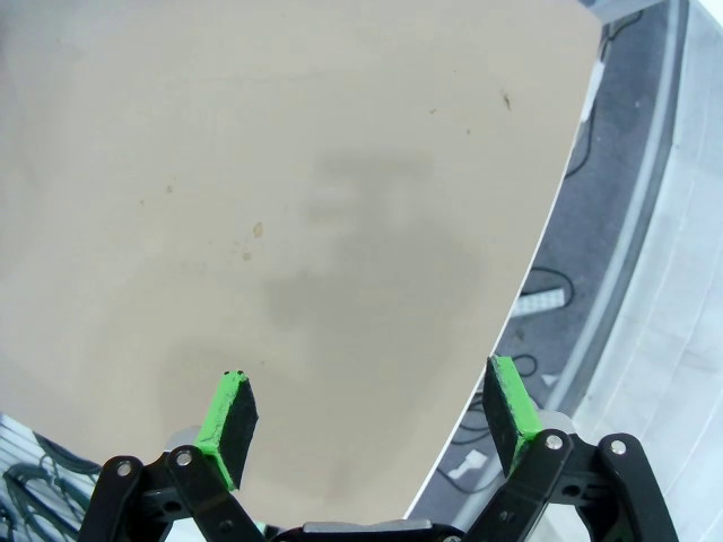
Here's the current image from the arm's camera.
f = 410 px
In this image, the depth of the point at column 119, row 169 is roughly 11 inches.
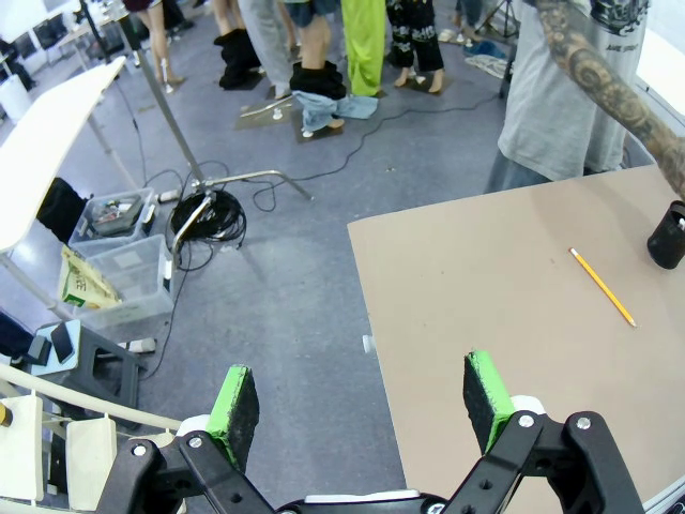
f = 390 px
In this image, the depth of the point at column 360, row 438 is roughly 50 inches.
